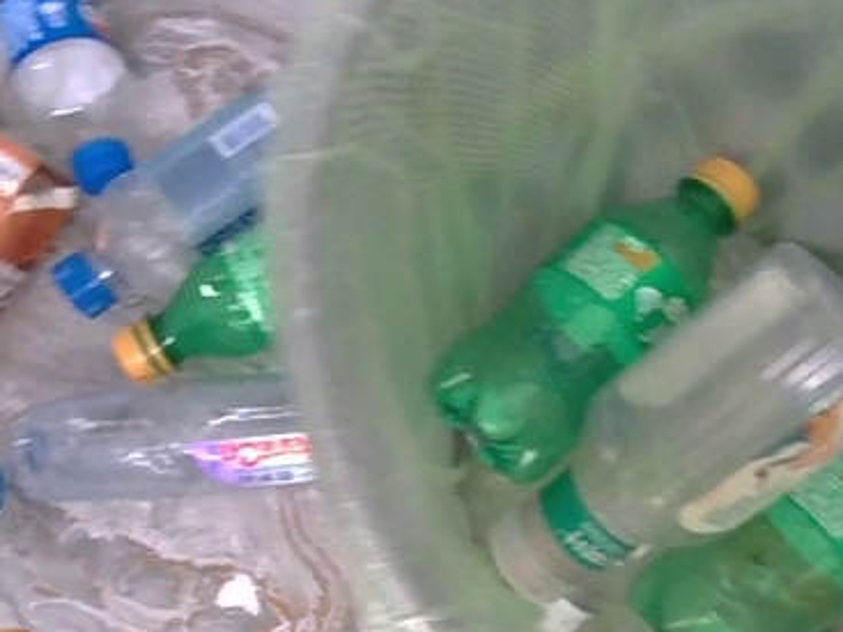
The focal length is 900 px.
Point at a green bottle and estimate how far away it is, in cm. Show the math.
Location: (515, 384)
Edges: (470, 440), (741, 169)
Apparent span = √((741 - 470)² + (440 - 169)²) = 383 px
Physical span ≈ 15.8 cm
Distance = focal length · physical span / apparent span = 900 · 15.8 / 383 = 37.1 cm
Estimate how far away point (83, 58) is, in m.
0.466
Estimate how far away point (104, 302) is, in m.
0.447
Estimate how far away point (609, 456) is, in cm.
32.3
